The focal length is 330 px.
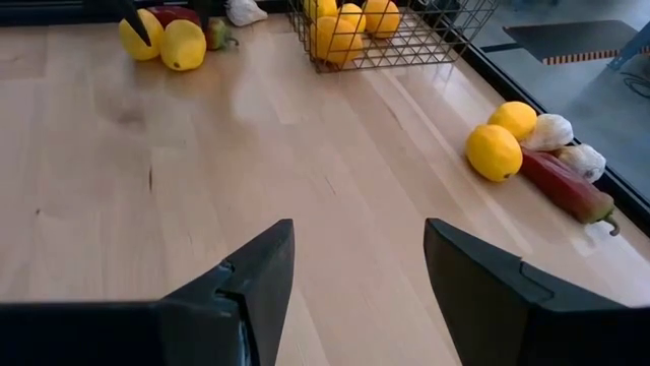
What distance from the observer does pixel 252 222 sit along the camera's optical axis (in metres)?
0.30

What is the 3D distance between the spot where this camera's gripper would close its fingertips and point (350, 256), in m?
0.19

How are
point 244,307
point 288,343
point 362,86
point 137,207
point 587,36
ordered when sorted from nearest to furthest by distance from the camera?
point 244,307 < point 288,343 < point 137,207 < point 362,86 < point 587,36

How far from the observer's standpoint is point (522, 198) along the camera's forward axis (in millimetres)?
367

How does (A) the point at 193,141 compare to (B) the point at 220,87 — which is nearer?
(A) the point at 193,141

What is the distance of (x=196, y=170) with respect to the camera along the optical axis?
32.3cm

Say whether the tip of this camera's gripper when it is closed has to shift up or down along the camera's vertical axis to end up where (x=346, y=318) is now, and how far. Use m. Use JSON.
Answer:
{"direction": "down", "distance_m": 0.090}

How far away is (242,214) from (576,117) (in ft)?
7.94

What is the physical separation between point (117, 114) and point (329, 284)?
28.7 cm

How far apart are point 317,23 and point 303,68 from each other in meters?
0.06

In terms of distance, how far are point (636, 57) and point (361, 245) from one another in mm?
3640

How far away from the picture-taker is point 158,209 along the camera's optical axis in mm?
291

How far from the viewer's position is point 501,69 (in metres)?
0.49

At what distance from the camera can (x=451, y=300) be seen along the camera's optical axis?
0.285 feet

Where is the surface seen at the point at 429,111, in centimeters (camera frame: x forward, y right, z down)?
(43.7, 14.0, -9.4)

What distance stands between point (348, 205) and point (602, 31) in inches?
151.59

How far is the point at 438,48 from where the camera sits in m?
0.54

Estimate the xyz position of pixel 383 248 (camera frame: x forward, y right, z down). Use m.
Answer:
(0.303, 0.055, 0.061)

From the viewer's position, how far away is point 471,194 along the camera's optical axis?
0.36m

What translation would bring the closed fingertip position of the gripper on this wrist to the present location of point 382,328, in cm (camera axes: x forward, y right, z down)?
(15.0, 3.6, 9.8)

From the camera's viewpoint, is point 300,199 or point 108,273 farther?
point 300,199

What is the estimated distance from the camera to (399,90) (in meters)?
0.45

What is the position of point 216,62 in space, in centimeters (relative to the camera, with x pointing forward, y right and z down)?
(43.0, -14.1, -15.7)

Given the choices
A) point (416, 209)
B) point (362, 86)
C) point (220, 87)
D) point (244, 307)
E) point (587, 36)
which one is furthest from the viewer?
point (587, 36)

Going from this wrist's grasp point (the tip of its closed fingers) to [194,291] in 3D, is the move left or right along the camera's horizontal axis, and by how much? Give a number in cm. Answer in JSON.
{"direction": "left", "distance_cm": 3.5}

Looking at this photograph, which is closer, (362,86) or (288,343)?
(288,343)

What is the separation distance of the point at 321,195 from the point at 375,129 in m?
0.12
